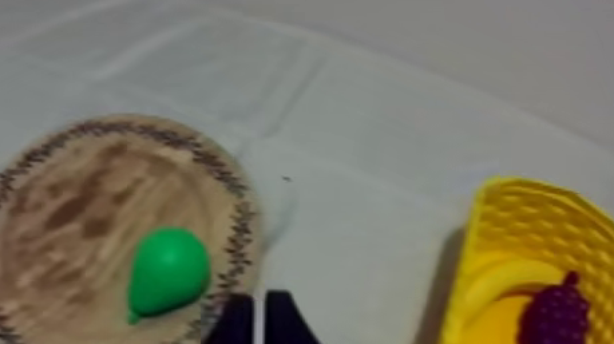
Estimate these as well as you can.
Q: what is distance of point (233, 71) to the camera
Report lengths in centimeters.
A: Somewhere near 61.6 cm.
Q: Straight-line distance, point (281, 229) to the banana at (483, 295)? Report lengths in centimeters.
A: About 19.8 cm, straight-line.
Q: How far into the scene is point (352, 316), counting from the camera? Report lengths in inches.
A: Close to 17.4 in.
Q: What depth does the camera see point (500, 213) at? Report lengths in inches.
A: Roughly 17.8 in.
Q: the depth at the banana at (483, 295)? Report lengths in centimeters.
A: Its depth is about 43.9 cm.
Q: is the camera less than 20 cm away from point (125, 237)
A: No
